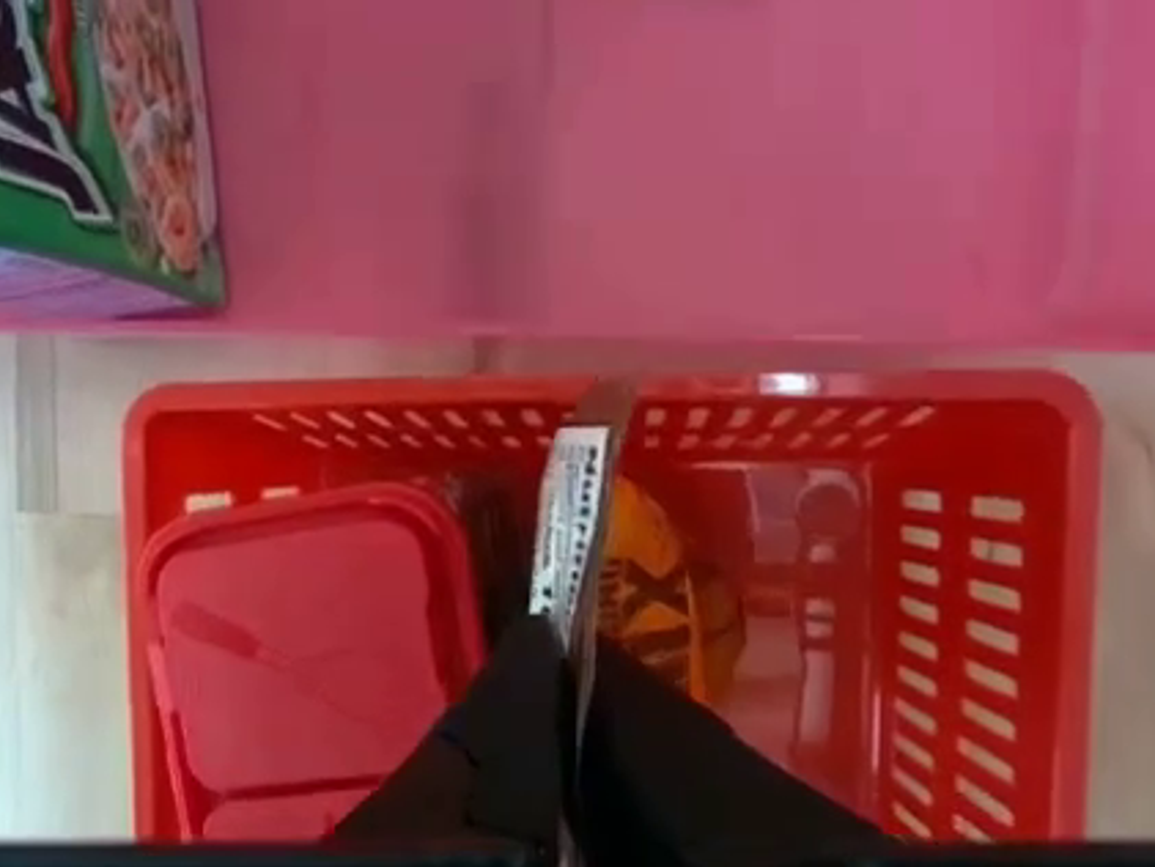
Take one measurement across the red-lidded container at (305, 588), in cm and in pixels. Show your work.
Actual size ≈ 4.7 cm
Opposite edges: (152, 684), (481, 642)
Apparent size = √((481 − 152)² + (684 − 642)²) = 332 px
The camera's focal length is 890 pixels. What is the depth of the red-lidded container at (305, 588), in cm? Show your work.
Depth = focal length × actual size / apparent size = 890 × 4.7 / 332 = 12.6 cm
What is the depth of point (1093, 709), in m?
0.18
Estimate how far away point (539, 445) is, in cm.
16.5
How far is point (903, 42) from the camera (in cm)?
17.9
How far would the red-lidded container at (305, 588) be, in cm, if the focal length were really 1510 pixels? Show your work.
Depth = focal length × actual size / apparent size = 1510 × 4.7 / 332 = 21.4 cm
